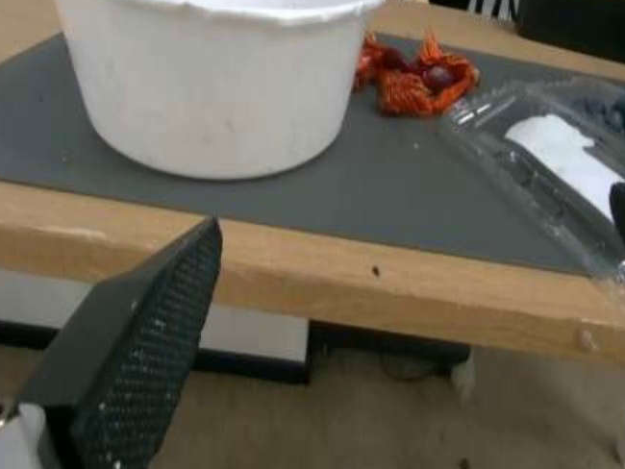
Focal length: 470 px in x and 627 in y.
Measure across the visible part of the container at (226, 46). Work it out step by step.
True span ≈ 17.2 cm
Edges: (58, 12), (353, 73)
Span in pixels = √((353 - 58)² + (73 - 12)²) = 301 px
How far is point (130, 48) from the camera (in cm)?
24.5
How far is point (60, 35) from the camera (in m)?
0.43
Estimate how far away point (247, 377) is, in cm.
116.3
